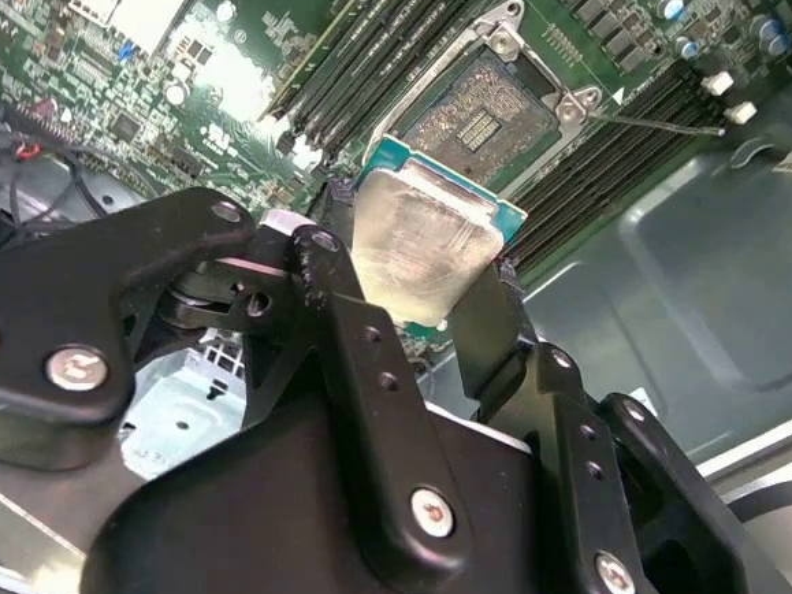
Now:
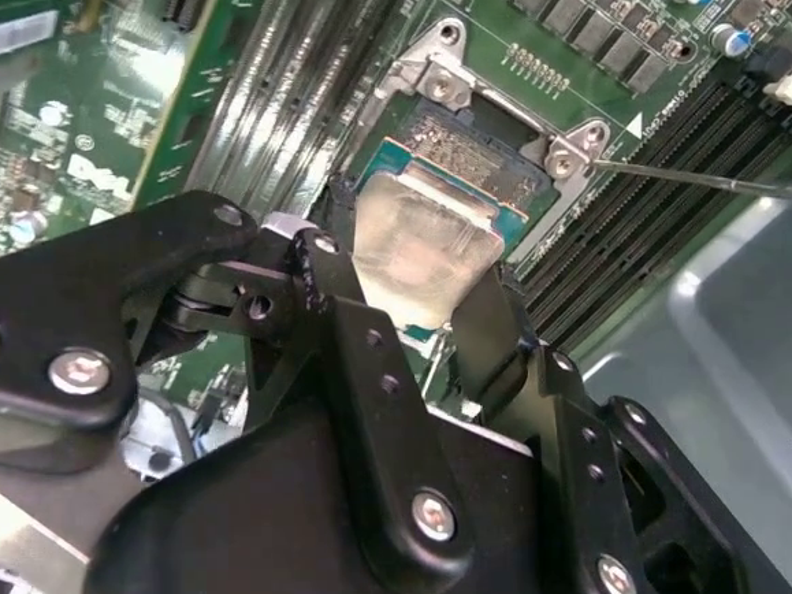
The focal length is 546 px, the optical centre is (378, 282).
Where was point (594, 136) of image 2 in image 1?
[591, 97]
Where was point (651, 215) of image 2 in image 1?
[618, 161]
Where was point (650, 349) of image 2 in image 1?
[602, 257]
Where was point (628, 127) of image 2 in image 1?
[614, 96]
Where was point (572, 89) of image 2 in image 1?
[583, 62]
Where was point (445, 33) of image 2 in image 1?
[510, 8]
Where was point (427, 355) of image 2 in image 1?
hidden
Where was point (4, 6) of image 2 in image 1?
out of view
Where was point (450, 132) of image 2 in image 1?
[499, 77]
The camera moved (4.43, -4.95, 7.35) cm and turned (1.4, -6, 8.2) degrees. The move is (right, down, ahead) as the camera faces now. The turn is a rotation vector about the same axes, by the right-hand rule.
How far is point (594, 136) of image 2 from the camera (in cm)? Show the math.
Same point in image 1: (591, 97)
Lens distortion: small
With the camera's turn undone = (591, 97) rotated by (-1.4, 6, -8.2) degrees = (628, 70)
Parallax in y = 70 - 136 = -66 px
Pixels from centre = 70 - 282 = -212 px
Depth = (focal length * move down - pixels from centre * move ahead) / parallax = (546 * (-4.95) - (-212) * 7.35) / (-66) = (-2702.7 - (-1558.2)) / (-66) = -1144.5 / (-66) = 17.3 cm
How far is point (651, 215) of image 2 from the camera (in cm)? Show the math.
Same point in image 1: (618, 161)
Lens distortion: small
With the camera's turn undone = (618, 161) rotated by (-1.4, 6, -8.2) degrees = (668, 130)
Parallax in y = 130 - 215 = -85 px
Pixels from centre = 130 - 282 = -152 px
Depth = (focal length * move down - pixels from centre * move ahead) / parallax = (546 * (-4.95) - (-152) * 7.35) / (-85) = (-2702.7 - (-1117.2)) / (-85) = -1585.5 / (-85) = 18.7 cm
